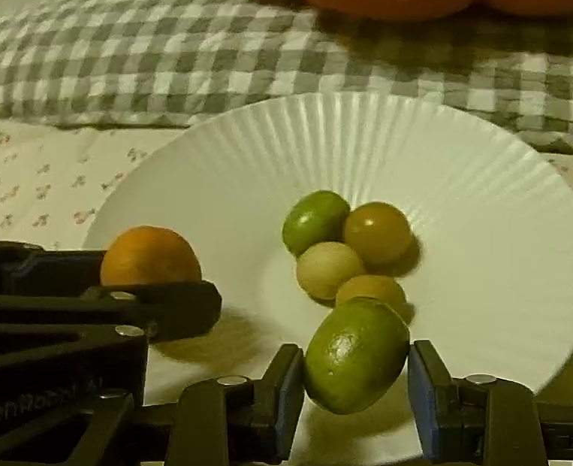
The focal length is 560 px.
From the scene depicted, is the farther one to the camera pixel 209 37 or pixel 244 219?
pixel 209 37

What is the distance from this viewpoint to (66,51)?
41.9 centimetres

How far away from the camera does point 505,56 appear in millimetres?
316

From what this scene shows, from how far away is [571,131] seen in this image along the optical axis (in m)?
0.281

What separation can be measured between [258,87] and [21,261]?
0.218 metres

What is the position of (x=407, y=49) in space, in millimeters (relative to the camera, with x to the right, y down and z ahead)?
(75, -116, 335)

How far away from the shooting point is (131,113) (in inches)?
15.21

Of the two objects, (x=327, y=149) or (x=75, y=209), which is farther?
(x=75, y=209)

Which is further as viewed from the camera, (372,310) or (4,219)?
(4,219)

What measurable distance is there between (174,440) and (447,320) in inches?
6.10

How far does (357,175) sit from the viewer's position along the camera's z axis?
0.282m

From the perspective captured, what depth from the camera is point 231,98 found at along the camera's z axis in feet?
1.179

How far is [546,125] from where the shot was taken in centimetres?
28.7

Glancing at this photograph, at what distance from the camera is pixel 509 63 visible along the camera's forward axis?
1.024 ft

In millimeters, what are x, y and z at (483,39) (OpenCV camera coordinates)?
(123, -124, 327)

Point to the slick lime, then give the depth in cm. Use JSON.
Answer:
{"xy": [355, 354], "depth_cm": 12.9}

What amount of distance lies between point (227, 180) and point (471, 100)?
148 mm

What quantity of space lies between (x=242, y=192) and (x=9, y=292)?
5.34 inches
